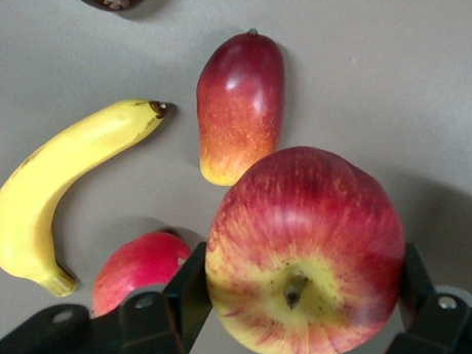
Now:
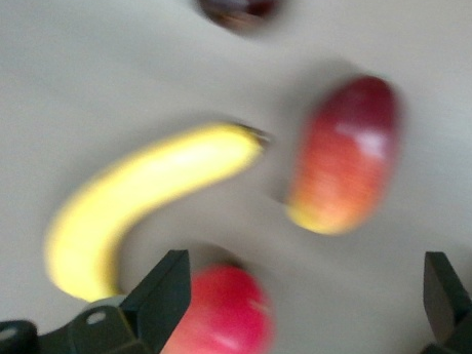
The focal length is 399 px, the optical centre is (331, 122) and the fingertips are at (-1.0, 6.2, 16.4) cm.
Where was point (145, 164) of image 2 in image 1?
[57, 143]
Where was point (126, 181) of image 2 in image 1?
[42, 160]
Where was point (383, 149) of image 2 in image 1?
[263, 95]
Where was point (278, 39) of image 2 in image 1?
[168, 17]
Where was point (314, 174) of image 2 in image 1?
[207, 130]
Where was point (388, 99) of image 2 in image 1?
[265, 50]
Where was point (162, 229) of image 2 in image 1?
[93, 207]
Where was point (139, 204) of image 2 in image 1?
[56, 180]
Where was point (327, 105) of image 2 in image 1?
[210, 65]
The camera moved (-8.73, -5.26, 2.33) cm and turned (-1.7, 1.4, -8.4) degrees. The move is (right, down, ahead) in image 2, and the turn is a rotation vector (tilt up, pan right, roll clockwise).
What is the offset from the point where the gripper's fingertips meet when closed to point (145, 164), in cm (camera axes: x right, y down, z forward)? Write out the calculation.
Same point in image 1: (57, 143)
Lens distortion: small
Without the rotation = (57, 143) rotated by (1.7, -1.4, 8.4) degrees = (43, 90)
Disparity in x = 43 - 145 = -102 px
Pixels from centre = 43 - 331 = -288 px
Depth = (focal length · move right - pixels from centre · move ahead) / disparity = (399 · (-8.73) - (-288) · 2.33) / (-102) = (-3483.27 - (-671.04)) / (-102) = -2812.23 / (-102) = 27.6 cm
Right of the camera = (x - centre x) · depth / focal length = (145 - 331) · 27.6 / 399 = -12.9 cm
Down from the camera = (y - centre y) · depth / focal length = (164 - 122) · 27.6 / 399 = 2.9 cm
From the fingertips = (right, down, depth) - fingertips = (-12.9, 2.9, 27.6) - (-1.0, 6.2, 16.4) = (-11.9, -3.3, 11.2) cm
If I closed now, would that point be between the fingertips? no
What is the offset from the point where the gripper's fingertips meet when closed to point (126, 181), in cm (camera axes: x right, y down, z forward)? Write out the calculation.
Same point in image 1: (42, 160)
Lens distortion: small
Without the rotation = (42, 160) rotated by (1.7, -1.4, 8.4) degrees = (25, 105)
Disparity in x = 25 - 126 = -101 px
Pixels from centre = 25 - 331 = -306 px
Depth = (focal length · move right - pixels from centre · move ahead) / disparity = (399 · (-8.73) - (-306) · 2.33) / (-101) = (-3483.27 - (-712.98)) / (-101) = -2770.29 / (-101) = 27.4 cm
Right of the camera = (x - centre x) · depth / focal length = (126 - 331) · 27.4 / 399 = -14.1 cm
Down from the camera = (y - centre y) · depth / focal length = (181 - 122) · 27.4 / 399 = 4.1 cm
From the fingertips = (right, down, depth) - fingertips = (-14.1, 4.1, 27.4) - (-1.0, 6.2, 16.4) = (-13.1, -2.1, 11.0) cm
If I closed now, would that point be between the fingertips? no
